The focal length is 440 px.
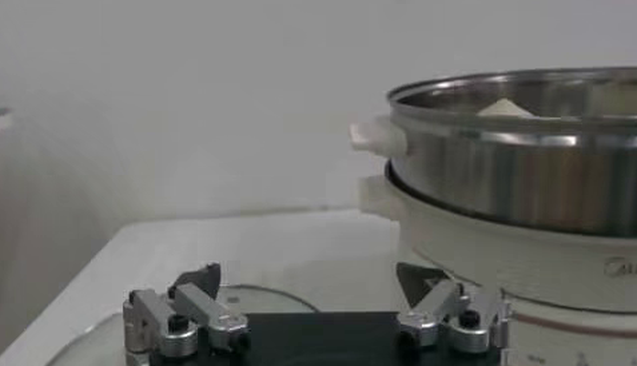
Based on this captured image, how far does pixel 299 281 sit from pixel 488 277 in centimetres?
25.8

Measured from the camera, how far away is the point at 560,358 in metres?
0.311

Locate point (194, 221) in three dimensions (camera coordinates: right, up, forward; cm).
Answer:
(-20.8, -6.3, 72.3)

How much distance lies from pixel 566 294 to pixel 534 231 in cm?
4.9

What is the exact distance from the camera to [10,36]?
2.109 ft

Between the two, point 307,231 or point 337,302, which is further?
point 307,231

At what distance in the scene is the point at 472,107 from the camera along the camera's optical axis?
1.628 ft

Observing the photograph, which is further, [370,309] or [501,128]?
[370,309]

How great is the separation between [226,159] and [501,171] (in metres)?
0.504

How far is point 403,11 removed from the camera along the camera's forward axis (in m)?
0.647

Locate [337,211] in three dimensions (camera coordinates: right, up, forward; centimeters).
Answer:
(2.9, -4.7, 73.2)

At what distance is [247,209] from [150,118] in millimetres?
219

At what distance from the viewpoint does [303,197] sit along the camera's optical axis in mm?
742

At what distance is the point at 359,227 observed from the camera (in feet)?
2.190

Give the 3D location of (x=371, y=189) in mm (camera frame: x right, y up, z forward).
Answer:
(50, -5, 423)

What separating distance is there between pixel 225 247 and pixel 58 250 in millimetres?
363

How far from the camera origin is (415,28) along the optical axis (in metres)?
0.656

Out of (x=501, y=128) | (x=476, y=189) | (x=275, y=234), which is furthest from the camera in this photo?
(x=275, y=234)

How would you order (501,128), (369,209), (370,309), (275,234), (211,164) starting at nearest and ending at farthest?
(501,128)
(369,209)
(370,309)
(275,234)
(211,164)

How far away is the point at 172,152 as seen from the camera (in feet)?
2.333

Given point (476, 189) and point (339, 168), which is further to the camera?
point (339, 168)

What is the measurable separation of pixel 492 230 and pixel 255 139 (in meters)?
0.468

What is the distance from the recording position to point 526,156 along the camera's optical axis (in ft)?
0.919
